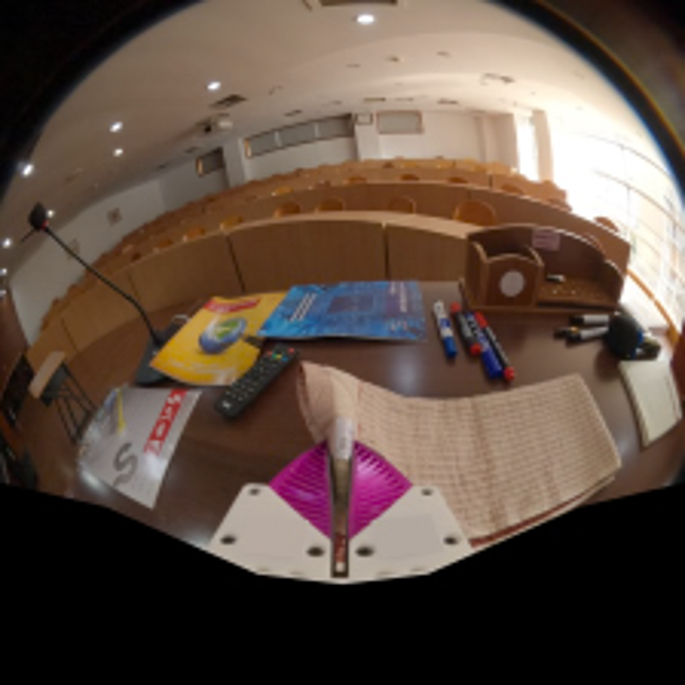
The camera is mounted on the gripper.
Which is the closer of the two, the spot at pixel column 408, row 246 or the spot at pixel column 181, row 328?
A. the spot at pixel column 408, row 246
B. the spot at pixel column 181, row 328
B

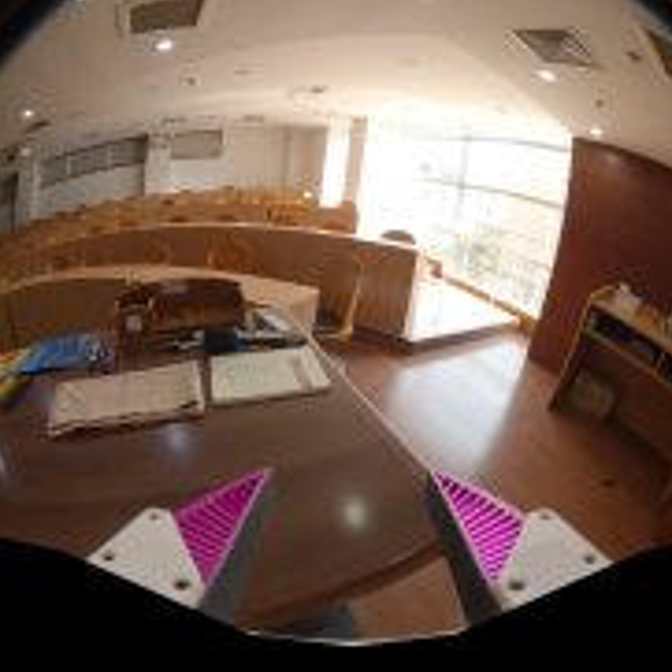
Which is the closer of the two, the spot at pixel column 428, row 607 or the spot at pixel column 566, row 399?
A. the spot at pixel column 428, row 607
B. the spot at pixel column 566, row 399
A

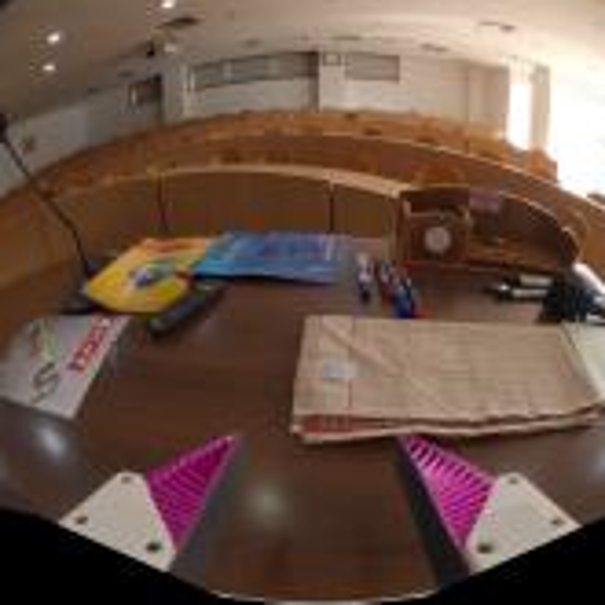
Which is the closer of the two, the spot at pixel column 331, row 529 or the spot at pixel column 126, row 93?
A. the spot at pixel column 331, row 529
B. the spot at pixel column 126, row 93
A

